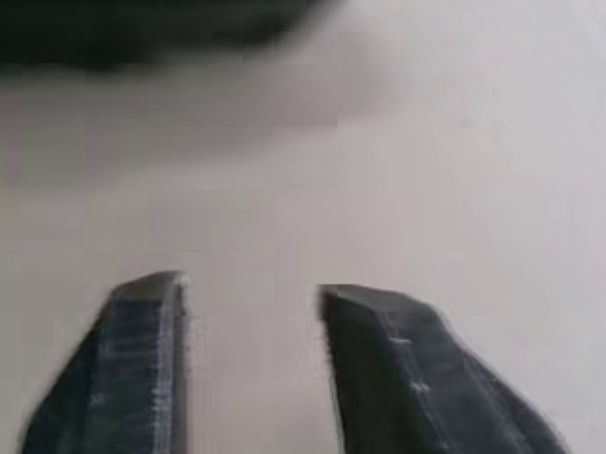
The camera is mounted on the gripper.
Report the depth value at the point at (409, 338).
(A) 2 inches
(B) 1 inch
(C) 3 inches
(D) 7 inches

C

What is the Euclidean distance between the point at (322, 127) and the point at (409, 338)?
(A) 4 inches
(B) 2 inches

A

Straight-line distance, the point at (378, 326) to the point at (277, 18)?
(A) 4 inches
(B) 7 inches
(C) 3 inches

A

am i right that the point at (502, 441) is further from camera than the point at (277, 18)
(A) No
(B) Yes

A

